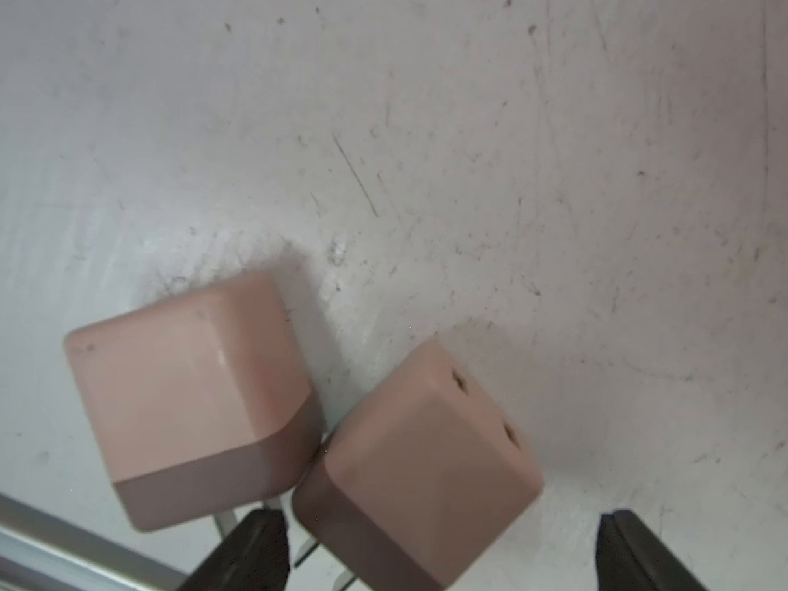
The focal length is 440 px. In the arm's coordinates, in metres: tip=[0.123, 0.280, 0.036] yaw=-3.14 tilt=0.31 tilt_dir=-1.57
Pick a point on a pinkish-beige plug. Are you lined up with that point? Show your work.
Pinkish-beige plug: pixel (200, 400)
Spot straight below the gripper: (456, 528)
Gap right in the image ≈ -0.055 m
Gap up in the image ≈ 0.027 m
Image right, in the arm's axes = (cos(yaw), sin(yaw)) = (cos(-3.14), sin(-3.14)) = (-1.000, -0.002)
Image up, in the arm's axes = (-sin(yaw), cos(yaw)) = (0.002, -1.000)
Move = gap right * image right + gap up * image up = -0.055 * (-1.000, -0.002) + 0.027 * (0.002, -1.000) = (0.055, -0.027) m
Target = tip + move = (0.123, 0.280) + (0.055, -0.027) = (0.178, 0.253) m
Distance to move = sqrt(0.055^2 + (-0.027)^2) = 0.061 m
Lined up (within 0.02 m)? 0.061 >= 0.02, so no
